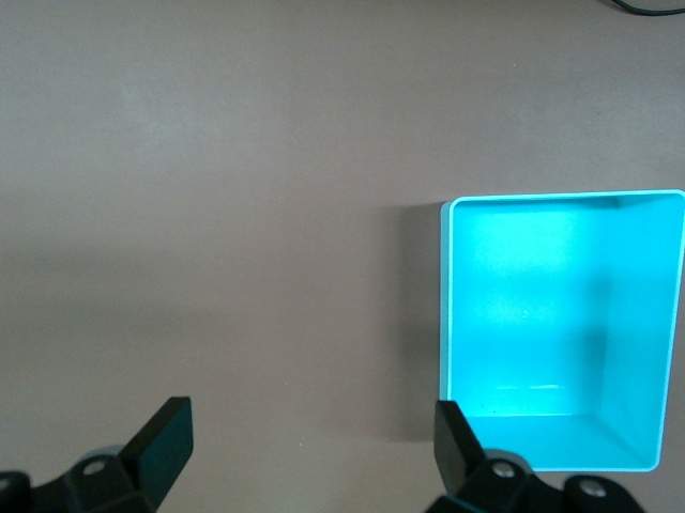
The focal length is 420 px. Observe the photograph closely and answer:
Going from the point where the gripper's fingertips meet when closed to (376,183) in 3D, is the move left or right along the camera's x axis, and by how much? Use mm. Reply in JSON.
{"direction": "right", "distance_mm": 50}

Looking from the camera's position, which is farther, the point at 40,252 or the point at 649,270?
the point at 40,252

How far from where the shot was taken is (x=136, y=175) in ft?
1.758

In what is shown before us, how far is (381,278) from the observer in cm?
54.6

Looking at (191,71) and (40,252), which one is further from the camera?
(40,252)

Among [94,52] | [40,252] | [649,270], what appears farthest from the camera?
[40,252]

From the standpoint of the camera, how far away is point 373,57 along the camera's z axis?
49.9cm

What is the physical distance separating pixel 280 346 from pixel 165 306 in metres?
0.168

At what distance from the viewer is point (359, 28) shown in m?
0.493

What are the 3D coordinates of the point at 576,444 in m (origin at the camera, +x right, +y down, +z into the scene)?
(0.288, 0.232, 0.511)

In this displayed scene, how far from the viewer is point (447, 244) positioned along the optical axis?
17.85 inches

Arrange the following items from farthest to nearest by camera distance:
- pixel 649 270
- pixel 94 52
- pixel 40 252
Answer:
pixel 40 252, pixel 94 52, pixel 649 270

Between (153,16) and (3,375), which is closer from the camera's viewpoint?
(153,16)

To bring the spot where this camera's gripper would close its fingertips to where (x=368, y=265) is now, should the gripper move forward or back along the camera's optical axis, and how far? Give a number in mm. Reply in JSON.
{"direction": "forward", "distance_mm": 380}

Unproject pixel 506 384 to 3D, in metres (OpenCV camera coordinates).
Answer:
(0.221, 0.172, 0.562)

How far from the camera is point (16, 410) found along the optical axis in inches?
23.78

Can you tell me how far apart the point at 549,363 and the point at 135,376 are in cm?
57.6

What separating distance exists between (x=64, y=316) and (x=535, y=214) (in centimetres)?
65.1

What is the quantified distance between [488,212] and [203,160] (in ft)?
1.209

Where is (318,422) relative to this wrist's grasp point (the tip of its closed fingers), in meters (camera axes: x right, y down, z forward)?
(-0.027, 0.174, 0.423)

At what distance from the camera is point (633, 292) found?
19.77 inches

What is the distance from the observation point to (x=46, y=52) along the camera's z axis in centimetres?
51.3

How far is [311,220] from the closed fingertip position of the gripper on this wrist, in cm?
38.9

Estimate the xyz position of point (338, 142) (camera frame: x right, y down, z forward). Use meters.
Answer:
(-0.008, -0.145, 0.518)

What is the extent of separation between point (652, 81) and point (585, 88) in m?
0.077

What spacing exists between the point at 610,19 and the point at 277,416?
2.158 ft

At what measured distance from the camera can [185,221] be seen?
54.4 centimetres
